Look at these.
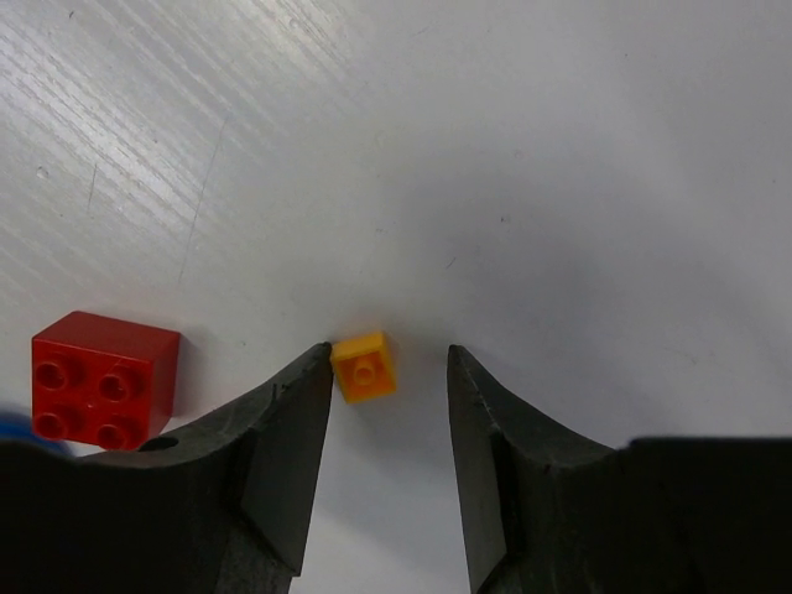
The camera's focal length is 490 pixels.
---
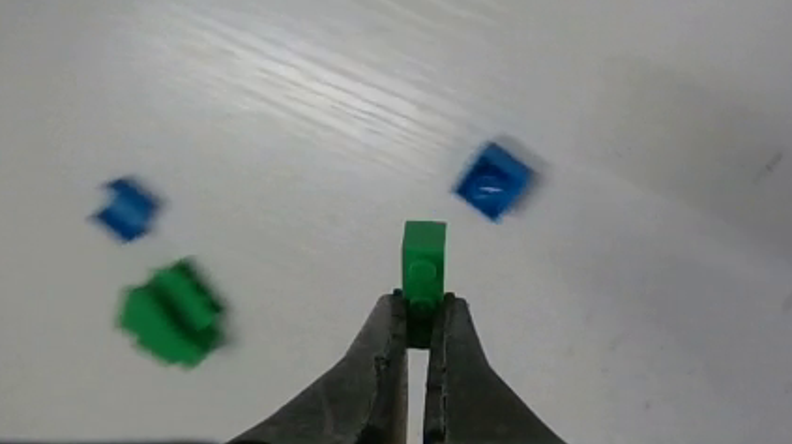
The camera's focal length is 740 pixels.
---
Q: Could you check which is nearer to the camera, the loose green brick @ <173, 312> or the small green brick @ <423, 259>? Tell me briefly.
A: the small green brick
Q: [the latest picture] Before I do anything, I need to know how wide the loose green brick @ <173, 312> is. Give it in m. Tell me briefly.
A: About 0.032 metres, judging by the image.
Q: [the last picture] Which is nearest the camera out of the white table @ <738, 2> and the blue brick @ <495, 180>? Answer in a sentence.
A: The white table is the nearer one.
